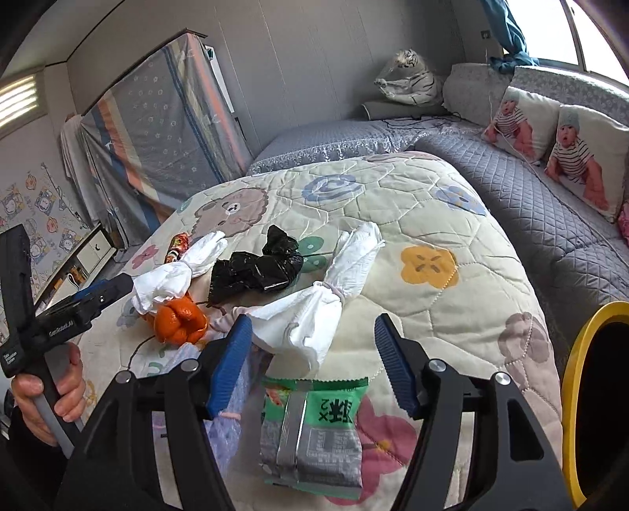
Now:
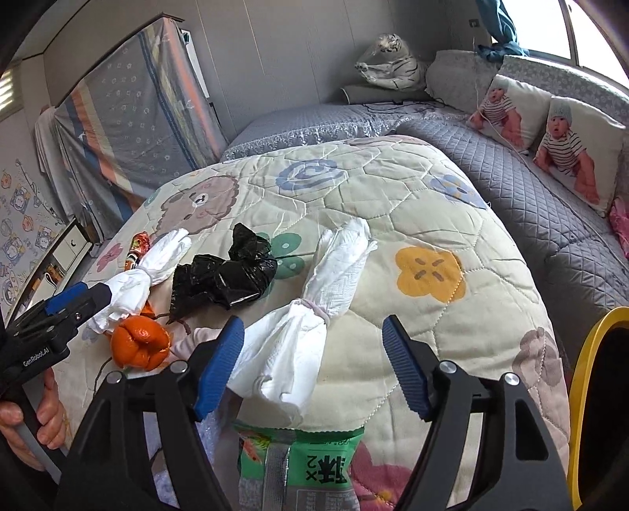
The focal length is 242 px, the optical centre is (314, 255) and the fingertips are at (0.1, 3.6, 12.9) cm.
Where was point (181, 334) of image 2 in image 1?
[217, 316]
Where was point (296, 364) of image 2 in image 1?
[316, 324]
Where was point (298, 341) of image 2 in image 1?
[318, 308]
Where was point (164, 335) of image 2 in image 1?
[202, 316]
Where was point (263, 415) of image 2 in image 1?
[288, 369]
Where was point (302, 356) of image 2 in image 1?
[321, 321]
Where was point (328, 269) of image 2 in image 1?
[344, 260]
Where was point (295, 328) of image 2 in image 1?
[317, 299]
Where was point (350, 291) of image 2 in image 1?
[361, 277]
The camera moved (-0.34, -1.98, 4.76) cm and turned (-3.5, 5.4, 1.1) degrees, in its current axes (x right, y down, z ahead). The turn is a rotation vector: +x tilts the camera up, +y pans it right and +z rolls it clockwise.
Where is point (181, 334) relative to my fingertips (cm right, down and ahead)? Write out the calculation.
In image 1: (217, 316)
Lens distortion: too large to triangulate
Depth by eye ≈ 20.3 cm
Right of the camera ≈ -13.1 cm
Down from the camera ≈ 7.8 cm
From the fingertips = (right, down, depth) - fingertips = (-13.1, 7.8, 20.3) - (0.1, 3.6, 12.9) = (-13.2, 4.2, 7.4) cm
Would the fingertips close on that exact spot? no
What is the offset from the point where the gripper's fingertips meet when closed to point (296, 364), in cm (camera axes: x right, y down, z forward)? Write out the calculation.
In image 1: (316, 324)
Lens distortion: too large to triangulate
Depth by eye ≈ 11.5 cm
Right of the camera ≈ -0.9 cm
Down from the camera ≈ 5.6 cm
From the fingertips = (right, down, depth) - fingertips = (-0.9, 5.6, 11.5) - (0.1, 3.6, 12.9) = (-1.0, 2.0, -1.4) cm
Would the fingertips close on that exact spot? maybe
